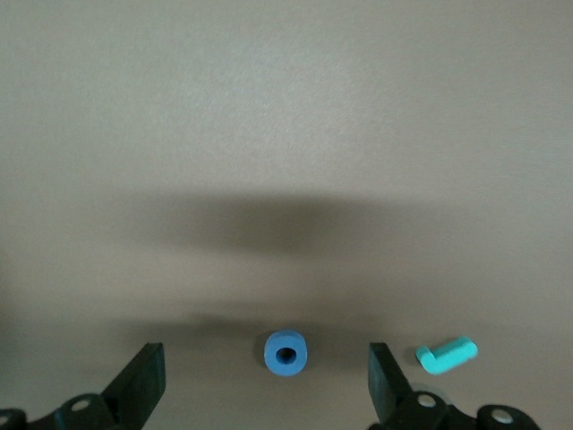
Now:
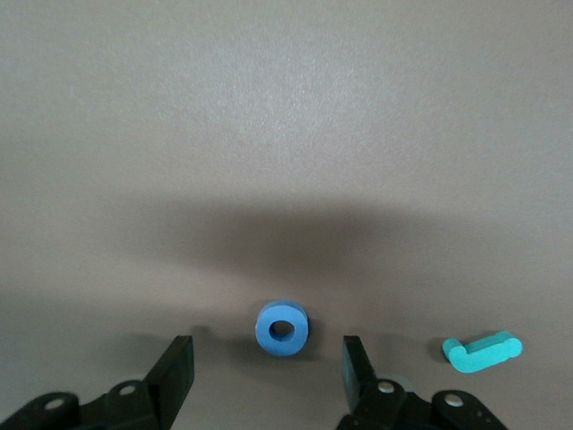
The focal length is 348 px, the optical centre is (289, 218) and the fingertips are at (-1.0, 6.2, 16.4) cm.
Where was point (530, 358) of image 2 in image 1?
[485, 359]
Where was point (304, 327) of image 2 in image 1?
[304, 351]
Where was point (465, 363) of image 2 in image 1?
[434, 366]
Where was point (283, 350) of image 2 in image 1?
[287, 371]
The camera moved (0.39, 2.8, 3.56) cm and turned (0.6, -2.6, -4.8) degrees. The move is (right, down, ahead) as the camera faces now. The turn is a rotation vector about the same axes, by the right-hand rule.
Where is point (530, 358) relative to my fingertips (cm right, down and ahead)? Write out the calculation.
Match in image 1: (485, 359)
Lens distortion: small
With the camera's turn undone = (485, 359) rotated by (-0.6, 2.6, 4.8) degrees = (494, 384)
Disparity in x = 494 − 530 = -36 px
Pixels from centre = 494 − 289 = 205 px
Depth = (focal length × move right − pixels from centre × move ahead) ÷ disparity = (348 × 0.39 − 205 × 3.56) ÷ (-36) = (135.72 − 729.8) ÷ (-36) = -594.08 ÷ (-36) = 16.5 cm
Right of the camera ≈ 11.6 cm
Down from the camera ≈ 6.7 cm
Offset = (right, down, depth) − fingertips = (11.6, 6.7, 16.5) − (-1.0, 6.2, 16.4) = (12.6, 0.5, 0.1) cm
Is that point where the fingertips would close? no
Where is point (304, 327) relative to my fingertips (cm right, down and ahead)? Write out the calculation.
Match in image 1: (304, 351)
Lens distortion: small
With the camera's turn undone = (304, 351) rotated by (-0.6, 2.6, 4.8) degrees = (309, 357)
Disparity in y = 357 − 327 = 30 px
Pixels from centre = 357 − 218 = 139 px
Depth = (focal length × move down − pixels from centre × move ahead) ÷ disparity = (348 × 2.8 − 139 × 3.56) ÷ 30 = (974.4 − 494.84) ÷ 30 = 479.56 ÷ 30 = 16.0 cm
Right of the camera = (x − centre x) × depth ÷ focal length = (304 − 289) × 16.0 ÷ 348 = 0.7 cm
Down from the camera = (y − centre y) × depth ÷ focal length = (327 − 218) × 16.0 ÷ 348 = 5.0 cm
Offset = (right, down, depth) − fingertips = (0.7, 5.0, 16.0) − (-1.0, 6.2, 16.4) = (1.7, -1.2, -0.4) cm
Is that point where the fingertips would close? maybe
